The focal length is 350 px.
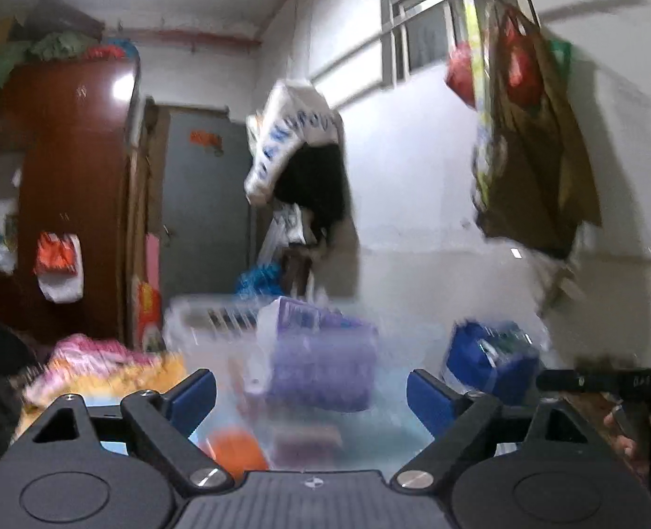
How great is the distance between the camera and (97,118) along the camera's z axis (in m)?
1.896

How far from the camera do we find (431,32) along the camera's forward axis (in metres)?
1.186

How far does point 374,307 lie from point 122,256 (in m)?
1.859

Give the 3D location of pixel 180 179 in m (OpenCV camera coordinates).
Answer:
(-1.121, -0.683, 2.518)

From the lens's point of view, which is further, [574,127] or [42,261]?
[42,261]

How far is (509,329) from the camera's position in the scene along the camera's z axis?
0.803 metres

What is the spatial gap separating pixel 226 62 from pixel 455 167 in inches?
107.96

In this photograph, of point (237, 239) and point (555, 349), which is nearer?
point (555, 349)

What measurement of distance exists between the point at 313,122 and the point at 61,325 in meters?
2.055

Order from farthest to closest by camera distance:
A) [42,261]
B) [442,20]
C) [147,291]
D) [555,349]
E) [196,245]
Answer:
[196,245] → [147,291] → [42,261] → [442,20] → [555,349]

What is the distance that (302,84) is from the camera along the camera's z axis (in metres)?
1.465

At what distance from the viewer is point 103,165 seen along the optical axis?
77.41 inches

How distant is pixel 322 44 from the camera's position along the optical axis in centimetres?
180.0

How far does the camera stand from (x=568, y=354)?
67.8 cm

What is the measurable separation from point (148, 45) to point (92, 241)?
1.929 m

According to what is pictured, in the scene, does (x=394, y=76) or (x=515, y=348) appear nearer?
(x=515, y=348)

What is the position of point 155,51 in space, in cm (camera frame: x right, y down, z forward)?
(-151.0, -199.7, 248.6)

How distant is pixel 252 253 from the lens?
9.421ft

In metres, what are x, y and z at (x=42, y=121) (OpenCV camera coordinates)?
(-1.940, -1.065, 1.682)

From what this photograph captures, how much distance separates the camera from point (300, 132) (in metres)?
1.406

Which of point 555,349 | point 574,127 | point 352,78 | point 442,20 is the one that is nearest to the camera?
point 574,127

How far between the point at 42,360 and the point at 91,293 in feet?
3.610

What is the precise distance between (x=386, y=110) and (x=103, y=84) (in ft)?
6.583
